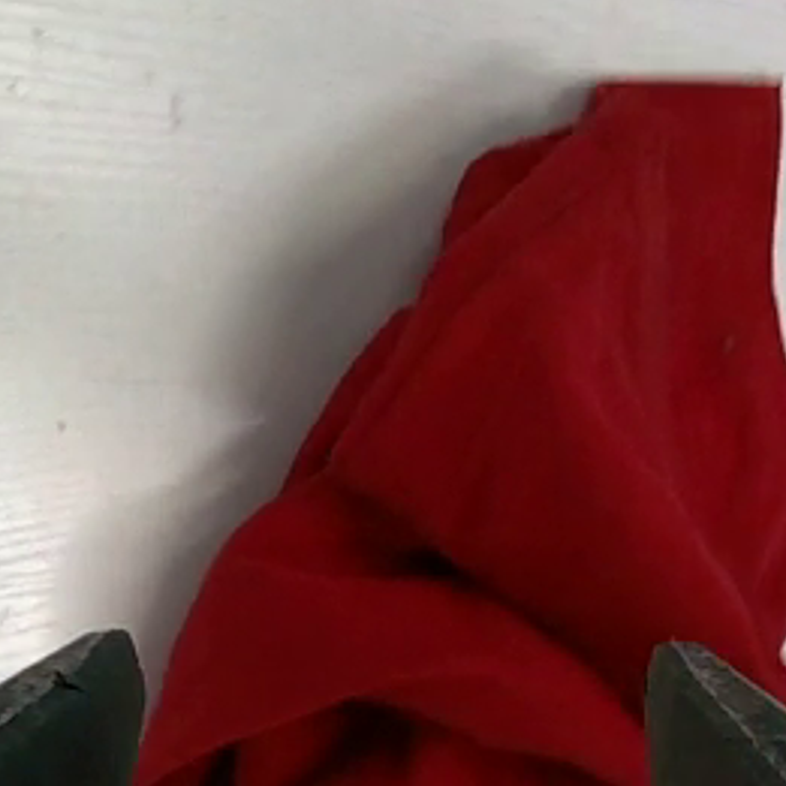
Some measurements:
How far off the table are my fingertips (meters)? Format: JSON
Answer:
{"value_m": 0.13}
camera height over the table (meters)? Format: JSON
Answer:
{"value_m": 0.24}
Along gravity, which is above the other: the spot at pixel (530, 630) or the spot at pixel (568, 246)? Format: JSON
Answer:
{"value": "spot at pixel (530, 630)"}
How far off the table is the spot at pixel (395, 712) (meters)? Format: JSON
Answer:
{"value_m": 0.06}
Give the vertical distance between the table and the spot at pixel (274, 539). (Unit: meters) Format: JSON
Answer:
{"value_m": 0.03}
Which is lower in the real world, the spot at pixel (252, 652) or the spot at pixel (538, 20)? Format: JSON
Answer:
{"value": "spot at pixel (538, 20)"}
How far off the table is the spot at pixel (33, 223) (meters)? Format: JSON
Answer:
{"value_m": 0.00}
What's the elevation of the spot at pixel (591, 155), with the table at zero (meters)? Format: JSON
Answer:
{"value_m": 0.04}
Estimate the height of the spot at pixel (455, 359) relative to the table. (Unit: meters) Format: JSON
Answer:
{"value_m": 0.06}
